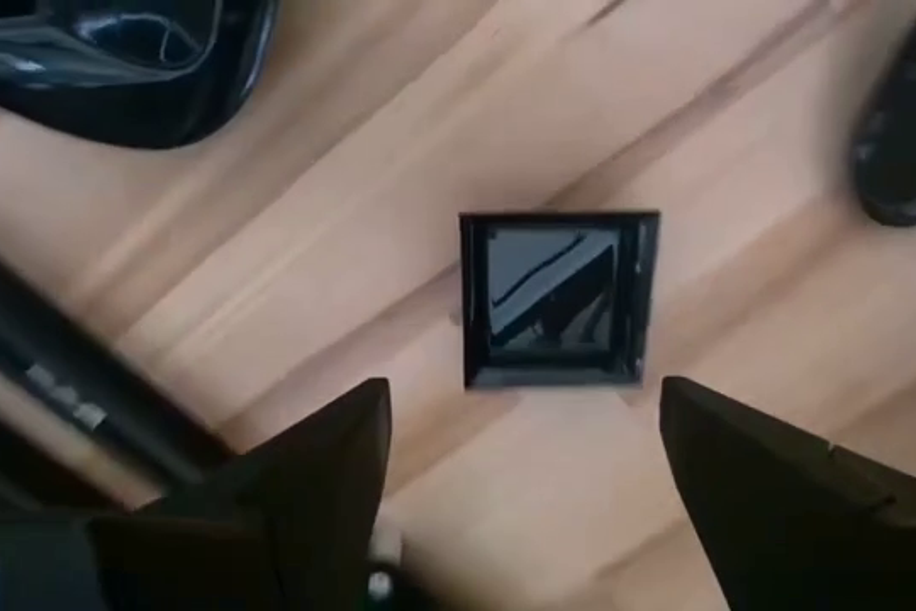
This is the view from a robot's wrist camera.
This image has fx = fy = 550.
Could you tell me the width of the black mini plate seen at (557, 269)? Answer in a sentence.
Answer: A grasp on the black mini plate seen at (557, 269) requires a jaw opening of about 6.2 centimetres.
